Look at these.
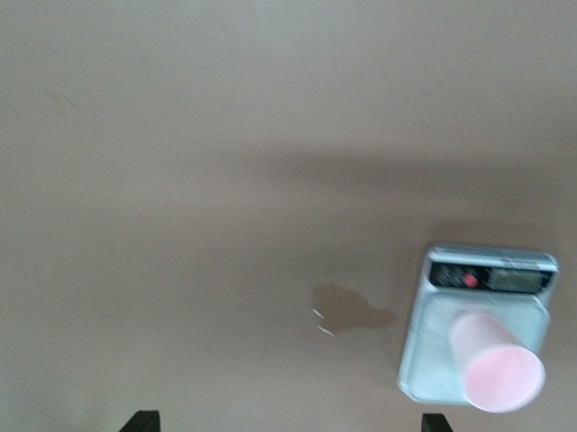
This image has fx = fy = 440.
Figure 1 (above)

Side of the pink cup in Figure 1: right.
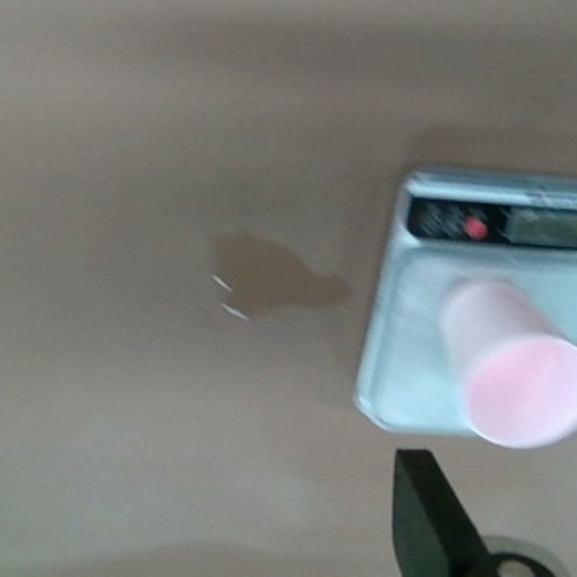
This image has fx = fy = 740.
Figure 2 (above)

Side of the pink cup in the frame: right.
